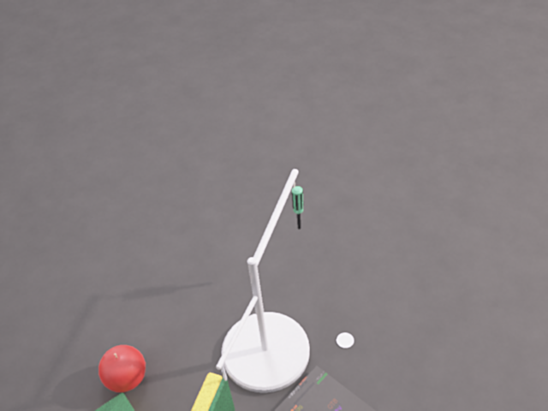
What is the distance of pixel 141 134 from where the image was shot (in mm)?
1300

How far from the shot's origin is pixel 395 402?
33.72 inches

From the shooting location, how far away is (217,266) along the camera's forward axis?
1.042 metres

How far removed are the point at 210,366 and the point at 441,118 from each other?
699mm

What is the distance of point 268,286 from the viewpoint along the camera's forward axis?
1.007m

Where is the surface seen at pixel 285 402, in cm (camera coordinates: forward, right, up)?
(85.4, 1.6, -27.2)

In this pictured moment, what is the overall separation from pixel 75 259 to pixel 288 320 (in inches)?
15.65

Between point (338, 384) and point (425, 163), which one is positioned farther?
point (425, 163)

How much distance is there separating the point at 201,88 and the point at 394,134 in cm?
45.0

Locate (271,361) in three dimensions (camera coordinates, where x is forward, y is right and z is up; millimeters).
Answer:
(897, -3, -226)

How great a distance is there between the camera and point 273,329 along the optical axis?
3.065 ft

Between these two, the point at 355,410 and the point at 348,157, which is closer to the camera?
the point at 355,410

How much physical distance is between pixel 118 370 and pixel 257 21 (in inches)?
40.13

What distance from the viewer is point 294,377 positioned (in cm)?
87.9

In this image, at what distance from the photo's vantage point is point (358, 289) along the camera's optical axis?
0.990m

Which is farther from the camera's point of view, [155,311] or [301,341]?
[155,311]

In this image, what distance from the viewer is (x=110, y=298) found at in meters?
1.012
